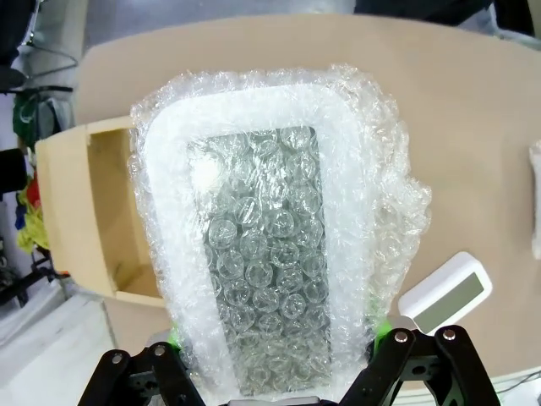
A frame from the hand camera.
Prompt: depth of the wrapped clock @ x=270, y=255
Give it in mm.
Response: 97 millimetres, roughly.

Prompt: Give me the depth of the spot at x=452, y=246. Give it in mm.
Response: Roughly 389 millimetres.

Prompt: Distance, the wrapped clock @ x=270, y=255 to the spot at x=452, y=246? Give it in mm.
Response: They're about 393 millimetres apart.

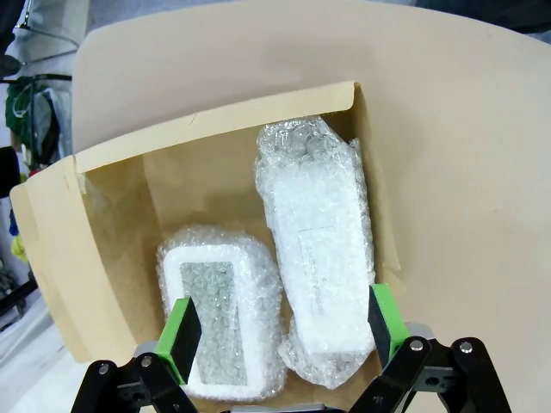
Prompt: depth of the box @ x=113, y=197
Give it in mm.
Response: 218 millimetres, roughly.

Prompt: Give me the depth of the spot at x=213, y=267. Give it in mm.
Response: Roughly 217 millimetres.

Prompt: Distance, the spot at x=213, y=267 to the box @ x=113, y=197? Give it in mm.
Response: They're about 96 millimetres apart.

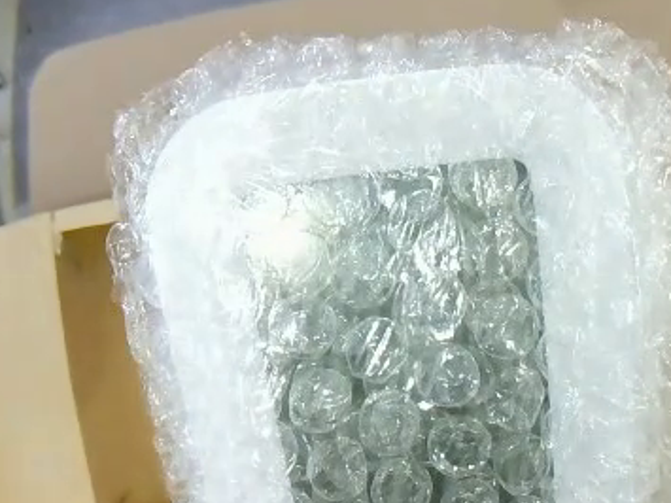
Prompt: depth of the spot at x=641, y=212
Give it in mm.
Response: 85 millimetres, roughly.

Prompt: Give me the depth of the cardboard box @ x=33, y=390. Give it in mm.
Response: Roughly 450 millimetres.

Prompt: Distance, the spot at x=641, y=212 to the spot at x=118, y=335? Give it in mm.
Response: They're about 449 millimetres apart.

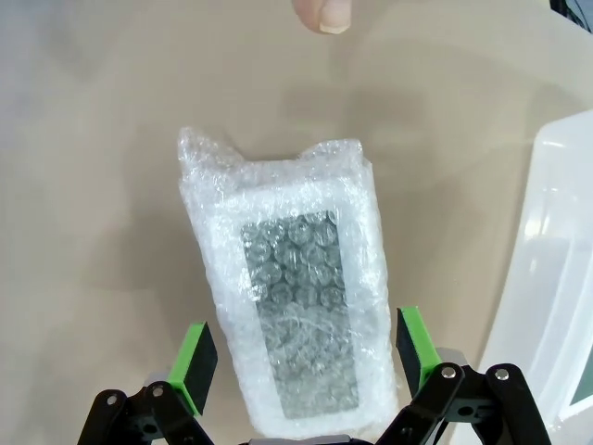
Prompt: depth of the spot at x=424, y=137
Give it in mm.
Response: 187 millimetres, roughly.

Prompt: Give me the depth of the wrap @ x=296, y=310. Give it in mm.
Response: Roughly 145 millimetres.

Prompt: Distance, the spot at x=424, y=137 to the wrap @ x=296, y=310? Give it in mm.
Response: They're about 125 millimetres apart.

